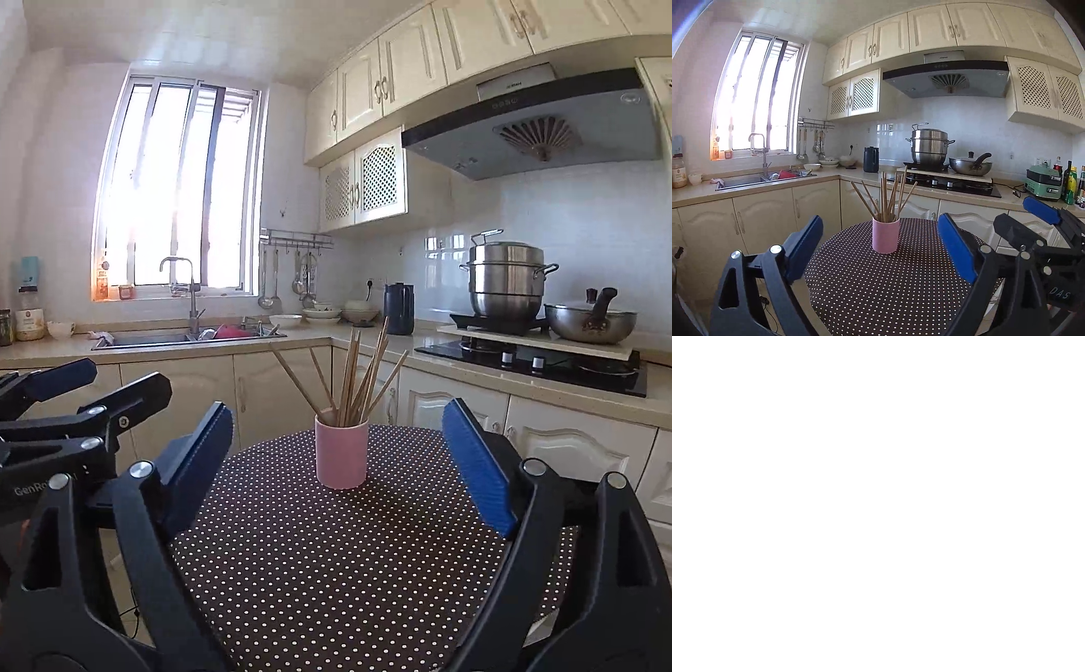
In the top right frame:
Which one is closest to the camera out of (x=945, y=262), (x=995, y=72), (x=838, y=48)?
(x=945, y=262)

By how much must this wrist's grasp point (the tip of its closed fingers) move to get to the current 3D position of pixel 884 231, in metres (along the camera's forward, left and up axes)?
(0.300, -0.013, -0.132)

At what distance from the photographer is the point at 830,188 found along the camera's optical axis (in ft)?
3.99

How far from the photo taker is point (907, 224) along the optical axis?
2.137ft

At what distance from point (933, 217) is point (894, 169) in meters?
0.77

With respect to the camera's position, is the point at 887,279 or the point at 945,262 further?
the point at 945,262

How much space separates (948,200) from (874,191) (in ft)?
1.66

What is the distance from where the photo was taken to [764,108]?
1.19 metres

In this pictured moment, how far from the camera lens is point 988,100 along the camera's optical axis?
3.388 ft

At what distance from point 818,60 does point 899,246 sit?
206.3cm

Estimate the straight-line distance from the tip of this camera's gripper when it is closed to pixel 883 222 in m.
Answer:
0.32

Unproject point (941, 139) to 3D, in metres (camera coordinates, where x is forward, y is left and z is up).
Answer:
(1.035, -0.426, 0.227)

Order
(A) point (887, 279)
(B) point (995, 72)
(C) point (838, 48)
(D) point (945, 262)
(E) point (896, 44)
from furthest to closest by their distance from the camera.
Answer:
(C) point (838, 48) > (E) point (896, 44) > (B) point (995, 72) > (D) point (945, 262) > (A) point (887, 279)

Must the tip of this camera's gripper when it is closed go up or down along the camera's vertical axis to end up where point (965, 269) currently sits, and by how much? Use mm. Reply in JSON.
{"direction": "down", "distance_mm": 19}

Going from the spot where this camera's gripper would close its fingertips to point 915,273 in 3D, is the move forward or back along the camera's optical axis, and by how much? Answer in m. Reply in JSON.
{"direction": "forward", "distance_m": 0.219}

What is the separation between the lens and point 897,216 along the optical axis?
463 mm

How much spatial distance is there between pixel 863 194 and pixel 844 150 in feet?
3.40

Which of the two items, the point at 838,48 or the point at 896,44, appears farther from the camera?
the point at 838,48

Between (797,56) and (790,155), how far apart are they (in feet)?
3.98

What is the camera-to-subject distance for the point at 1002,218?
0.302 ft

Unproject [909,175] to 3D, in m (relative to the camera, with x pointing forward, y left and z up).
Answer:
(1.235, -0.232, -0.026)

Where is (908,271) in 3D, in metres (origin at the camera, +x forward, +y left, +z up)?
(0.361, -0.076, -0.263)

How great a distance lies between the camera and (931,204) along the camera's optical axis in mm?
872

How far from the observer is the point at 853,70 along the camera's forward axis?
131.6cm

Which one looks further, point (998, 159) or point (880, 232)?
point (998, 159)

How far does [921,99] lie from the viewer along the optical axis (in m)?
1.41

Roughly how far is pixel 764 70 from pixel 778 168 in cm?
108.5
